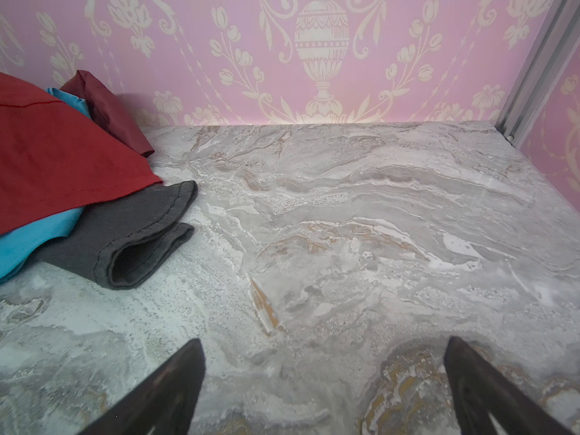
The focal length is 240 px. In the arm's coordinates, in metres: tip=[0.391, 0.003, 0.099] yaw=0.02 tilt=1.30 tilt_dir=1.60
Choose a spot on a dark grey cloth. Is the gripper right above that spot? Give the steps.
Dark grey cloth: at (128, 233)
Going straight down, the gripper lands at: (324, 408)
Offset right in the image ≈ -0.182 m
Offset up in the image ≈ 0.122 m
Image right, in the arm's axes = (cos(yaw), sin(yaw)) = (cos(0.02), sin(0.02)) = (1.000, 0.020)
Image up, in the arm's axes = (-sin(yaw), cos(yaw)) = (-0.020, 1.000)
Move = offset right × image right + offset up × image up = -0.182 × (1.000, 0.020) + 0.122 × (-0.020, 1.000) = (-0.184, 0.118) m
Goal = tip + move = (0.391, 0.003) + (-0.184, 0.118) = (0.207, 0.121) m
Distance to move = √((-0.184)² + 0.118²) = 0.219 m
Lined up (within 0.02 m)? 0.219 ≥ 0.02, so no
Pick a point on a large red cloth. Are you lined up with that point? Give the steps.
Large red cloth: at (50, 165)
Going straight down, the gripper lands at: (324, 408)
Offset right in the image ≈ -0.300 m
Offset up in the image ≈ 0.199 m
Image right, in the arm's axes = (cos(yaw), sin(yaw)) = (cos(0.02), sin(0.02)) = (1.000, 0.020)
Image up, in the arm's axes = (-sin(yaw), cos(yaw)) = (-0.020, 1.000)
Move = offset right × image right + offset up × image up = -0.300 × (1.000, 0.020) + 0.199 × (-0.020, 1.000) = (-0.304, 0.193) m
Goal = tip + move = (0.391, 0.003) + (-0.304, 0.193) = (0.087, 0.196) m
Distance to move = √((-0.304)² + 0.193²) = 0.360 m
Lined up (within 0.02 m)? 0.360 ≥ 0.02, so no
